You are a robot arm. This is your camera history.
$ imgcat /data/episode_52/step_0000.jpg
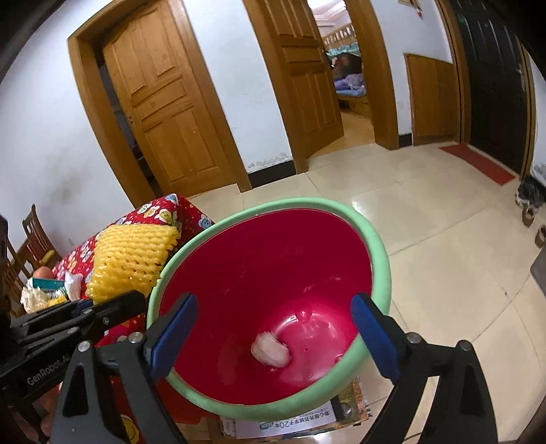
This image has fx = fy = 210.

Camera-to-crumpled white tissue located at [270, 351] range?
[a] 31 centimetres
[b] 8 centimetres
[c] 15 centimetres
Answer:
[a] 31 centimetres
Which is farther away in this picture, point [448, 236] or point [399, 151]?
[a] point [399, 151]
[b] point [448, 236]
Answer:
[a] point [399, 151]
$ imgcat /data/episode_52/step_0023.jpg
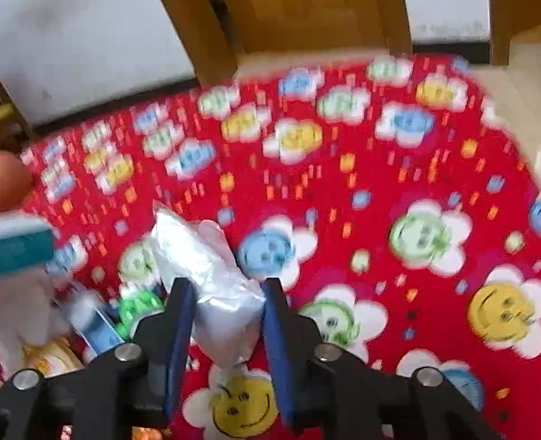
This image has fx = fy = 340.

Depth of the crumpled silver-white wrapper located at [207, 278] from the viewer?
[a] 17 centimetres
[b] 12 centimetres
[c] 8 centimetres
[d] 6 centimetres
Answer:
[b] 12 centimetres
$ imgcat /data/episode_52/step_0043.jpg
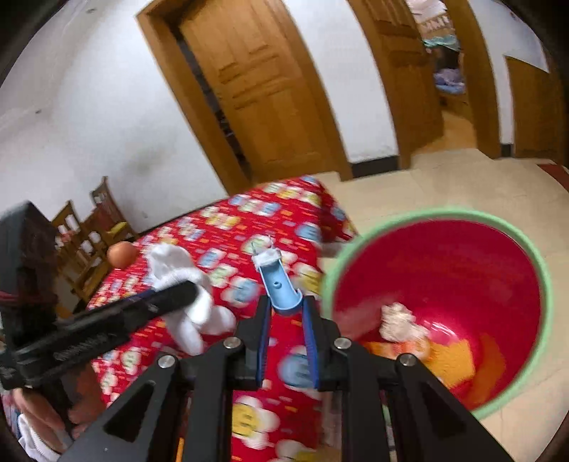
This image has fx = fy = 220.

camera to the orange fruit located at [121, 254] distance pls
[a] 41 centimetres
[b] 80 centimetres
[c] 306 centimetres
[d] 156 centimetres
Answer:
[a] 41 centimetres
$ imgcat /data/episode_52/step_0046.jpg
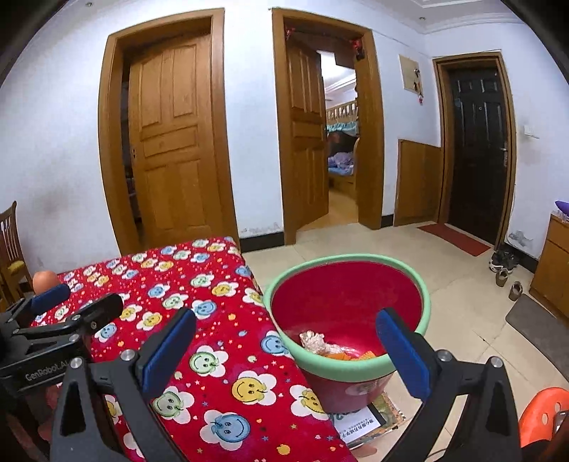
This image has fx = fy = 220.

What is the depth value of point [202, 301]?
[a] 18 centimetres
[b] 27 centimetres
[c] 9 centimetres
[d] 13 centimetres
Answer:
[b] 27 centimetres
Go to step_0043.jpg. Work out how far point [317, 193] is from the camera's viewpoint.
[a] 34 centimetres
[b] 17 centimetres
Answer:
[a] 34 centimetres
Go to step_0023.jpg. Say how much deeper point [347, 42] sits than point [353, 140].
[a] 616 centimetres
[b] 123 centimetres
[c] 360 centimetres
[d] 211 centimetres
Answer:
[b] 123 centimetres
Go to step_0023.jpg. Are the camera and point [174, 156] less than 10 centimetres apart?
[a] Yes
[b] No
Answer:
[b] No
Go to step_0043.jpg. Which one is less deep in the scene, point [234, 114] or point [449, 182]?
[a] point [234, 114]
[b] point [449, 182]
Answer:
[b] point [449, 182]
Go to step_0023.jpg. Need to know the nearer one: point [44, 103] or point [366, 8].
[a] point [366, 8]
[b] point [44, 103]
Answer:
[a] point [366, 8]
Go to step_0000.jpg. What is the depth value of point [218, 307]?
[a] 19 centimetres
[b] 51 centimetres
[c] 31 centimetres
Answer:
[c] 31 centimetres
